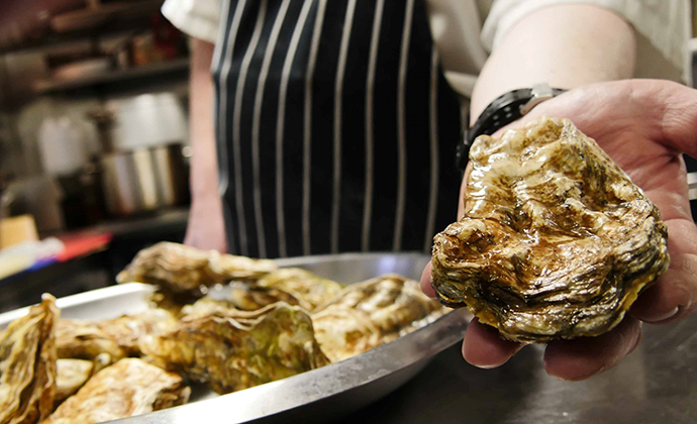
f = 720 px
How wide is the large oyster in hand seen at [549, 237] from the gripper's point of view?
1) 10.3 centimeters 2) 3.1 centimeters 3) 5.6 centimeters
1) 10.3 centimeters
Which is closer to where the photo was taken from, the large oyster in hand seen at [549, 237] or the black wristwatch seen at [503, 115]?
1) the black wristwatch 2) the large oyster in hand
2) the large oyster in hand
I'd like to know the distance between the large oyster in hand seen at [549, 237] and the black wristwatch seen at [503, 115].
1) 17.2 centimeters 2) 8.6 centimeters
2) 8.6 centimeters
